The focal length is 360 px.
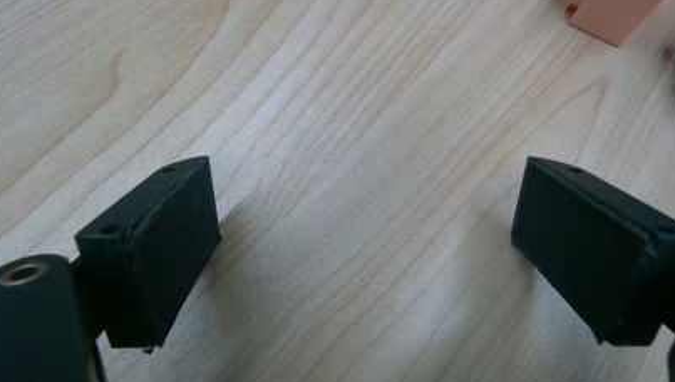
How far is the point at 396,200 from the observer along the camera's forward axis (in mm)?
105

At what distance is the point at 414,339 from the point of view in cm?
9.1

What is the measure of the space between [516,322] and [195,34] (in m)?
0.136

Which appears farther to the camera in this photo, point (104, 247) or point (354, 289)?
point (354, 289)

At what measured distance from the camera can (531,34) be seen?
0.422 feet

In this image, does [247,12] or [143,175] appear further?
[247,12]

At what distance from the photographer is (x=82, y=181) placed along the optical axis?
0.107 m

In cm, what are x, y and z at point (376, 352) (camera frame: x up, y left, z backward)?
(-4.0, -1.0, -9.0)

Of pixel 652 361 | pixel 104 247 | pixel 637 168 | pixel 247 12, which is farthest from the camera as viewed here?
pixel 247 12

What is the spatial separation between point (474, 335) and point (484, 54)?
92 mm

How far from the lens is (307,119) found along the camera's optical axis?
0.378 feet

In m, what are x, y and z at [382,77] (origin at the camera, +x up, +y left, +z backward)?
(0.038, -0.015, -0.121)

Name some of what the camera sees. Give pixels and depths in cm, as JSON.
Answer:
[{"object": "peach brick", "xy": [612, 10], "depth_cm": 11.9}]

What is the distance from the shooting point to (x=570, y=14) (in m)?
0.132

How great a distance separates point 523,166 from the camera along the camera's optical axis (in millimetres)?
109

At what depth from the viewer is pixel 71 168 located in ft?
0.358

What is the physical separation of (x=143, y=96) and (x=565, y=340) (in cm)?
14.2

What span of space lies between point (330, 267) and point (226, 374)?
0.036m
